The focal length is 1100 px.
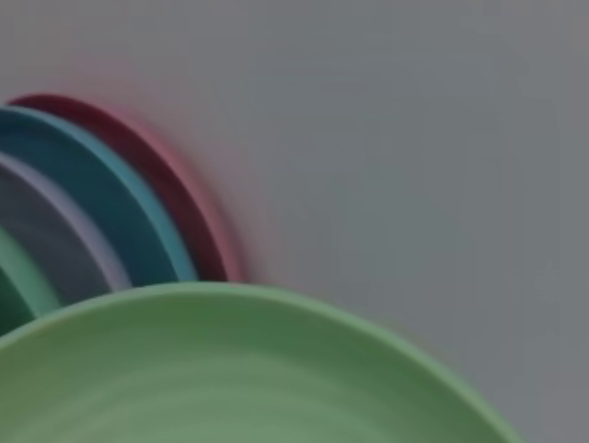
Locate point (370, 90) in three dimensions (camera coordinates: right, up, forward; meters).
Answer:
(0.031, 0.054, 0.455)

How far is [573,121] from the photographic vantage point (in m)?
0.412

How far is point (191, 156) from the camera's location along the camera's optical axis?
0.525m

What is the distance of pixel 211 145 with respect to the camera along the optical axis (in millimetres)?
516

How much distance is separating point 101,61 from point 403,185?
0.160 m

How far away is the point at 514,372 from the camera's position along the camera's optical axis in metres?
0.478

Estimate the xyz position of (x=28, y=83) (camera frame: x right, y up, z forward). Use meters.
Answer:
(-0.130, 0.068, 0.558)

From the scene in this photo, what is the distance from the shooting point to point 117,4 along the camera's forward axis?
50.7cm

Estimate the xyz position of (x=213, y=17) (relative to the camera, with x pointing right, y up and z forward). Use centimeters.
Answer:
(-3.5, 8.8, 48.3)

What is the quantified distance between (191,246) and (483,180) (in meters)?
0.140

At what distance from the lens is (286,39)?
18.39 inches

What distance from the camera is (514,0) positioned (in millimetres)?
404

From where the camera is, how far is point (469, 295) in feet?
1.553

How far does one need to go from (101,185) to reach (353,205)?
4.32 inches

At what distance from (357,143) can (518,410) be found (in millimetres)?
139

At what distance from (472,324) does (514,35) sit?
5.30 inches

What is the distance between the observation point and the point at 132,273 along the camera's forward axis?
482mm

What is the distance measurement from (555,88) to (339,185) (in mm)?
115
